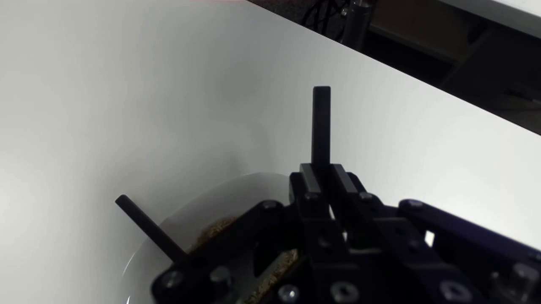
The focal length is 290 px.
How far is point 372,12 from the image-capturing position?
44.4 centimetres

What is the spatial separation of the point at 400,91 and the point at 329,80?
0.251ft

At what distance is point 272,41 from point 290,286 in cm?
32.2

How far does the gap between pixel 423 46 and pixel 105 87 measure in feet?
2.127

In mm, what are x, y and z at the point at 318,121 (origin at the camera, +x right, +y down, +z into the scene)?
(30, -17, 167)

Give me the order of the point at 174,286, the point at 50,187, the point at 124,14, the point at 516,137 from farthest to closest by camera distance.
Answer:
the point at 124,14, the point at 50,187, the point at 516,137, the point at 174,286

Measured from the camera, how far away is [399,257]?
0.271 feet

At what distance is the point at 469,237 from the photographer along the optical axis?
0.327ft

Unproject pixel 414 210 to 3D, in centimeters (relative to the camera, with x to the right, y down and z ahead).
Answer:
(6.0, 2.4, 11.8)

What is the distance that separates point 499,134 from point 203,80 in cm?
32.0

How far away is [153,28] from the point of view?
0.375m

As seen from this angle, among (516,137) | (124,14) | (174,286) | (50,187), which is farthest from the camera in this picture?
(124,14)

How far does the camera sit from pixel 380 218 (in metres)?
0.104

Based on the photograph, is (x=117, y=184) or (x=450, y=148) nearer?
(x=450, y=148)

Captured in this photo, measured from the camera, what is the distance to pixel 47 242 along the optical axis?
0.301 metres

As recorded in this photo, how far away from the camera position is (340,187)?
0.137 m

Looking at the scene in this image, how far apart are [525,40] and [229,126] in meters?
0.402

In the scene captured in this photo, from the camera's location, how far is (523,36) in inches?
14.83

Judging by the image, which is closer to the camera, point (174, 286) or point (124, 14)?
point (174, 286)

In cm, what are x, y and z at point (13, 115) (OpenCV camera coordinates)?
(-30.8, -4.4, 35.3)

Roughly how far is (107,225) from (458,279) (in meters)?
0.314

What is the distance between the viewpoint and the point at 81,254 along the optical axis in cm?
29.3

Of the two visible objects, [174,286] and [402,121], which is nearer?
[174,286]
